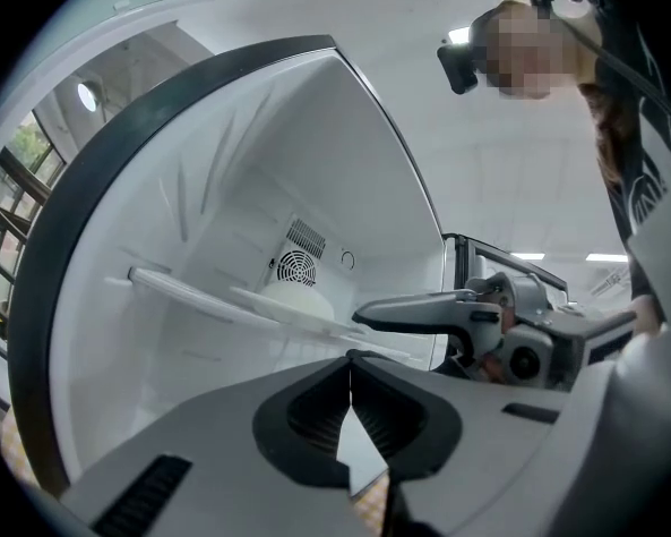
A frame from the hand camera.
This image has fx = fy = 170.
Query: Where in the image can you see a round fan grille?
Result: (x=297, y=267)
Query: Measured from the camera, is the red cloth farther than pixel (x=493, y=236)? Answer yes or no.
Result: Not in this picture
